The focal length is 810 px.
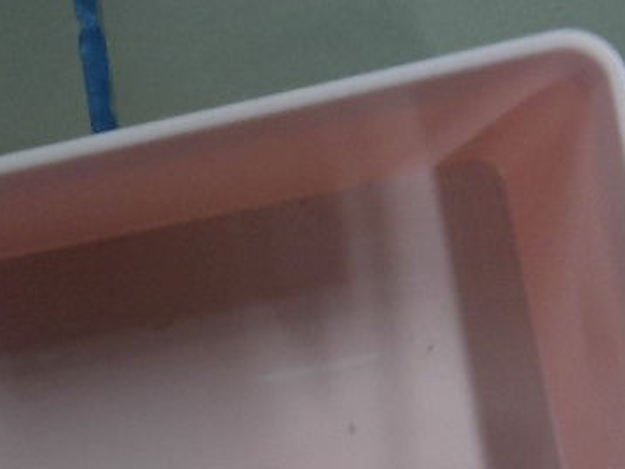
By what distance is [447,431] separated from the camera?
285 millimetres

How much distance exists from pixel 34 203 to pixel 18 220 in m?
0.02

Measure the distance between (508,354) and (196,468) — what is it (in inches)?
4.72

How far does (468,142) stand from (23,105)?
16.5 centimetres

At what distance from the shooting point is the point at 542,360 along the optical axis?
0.28 m

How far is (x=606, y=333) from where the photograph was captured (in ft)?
0.72

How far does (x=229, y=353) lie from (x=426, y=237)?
8.3cm

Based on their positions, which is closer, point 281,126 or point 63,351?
point 281,126

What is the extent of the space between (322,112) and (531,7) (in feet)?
0.44

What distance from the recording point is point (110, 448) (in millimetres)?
291

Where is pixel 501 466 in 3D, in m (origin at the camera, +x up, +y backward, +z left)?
(-0.083, -0.283, -0.067)

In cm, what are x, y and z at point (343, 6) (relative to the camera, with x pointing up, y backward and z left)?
(8.4, -30.2, -1.1)

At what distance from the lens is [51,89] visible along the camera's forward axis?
0.30 m

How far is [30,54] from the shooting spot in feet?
1.00

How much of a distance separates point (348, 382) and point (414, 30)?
0.428ft

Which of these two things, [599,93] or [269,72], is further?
[269,72]

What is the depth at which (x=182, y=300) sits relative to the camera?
11.59 inches

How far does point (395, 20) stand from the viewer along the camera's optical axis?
300mm

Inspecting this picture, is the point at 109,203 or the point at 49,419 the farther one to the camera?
the point at 49,419

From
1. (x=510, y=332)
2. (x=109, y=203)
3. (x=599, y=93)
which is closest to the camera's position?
(x=599, y=93)

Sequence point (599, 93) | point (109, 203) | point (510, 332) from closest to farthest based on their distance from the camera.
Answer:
point (599, 93)
point (109, 203)
point (510, 332)

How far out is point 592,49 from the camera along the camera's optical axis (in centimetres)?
19.0

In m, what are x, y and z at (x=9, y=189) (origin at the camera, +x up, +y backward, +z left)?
(0.012, -0.212, 0.079)
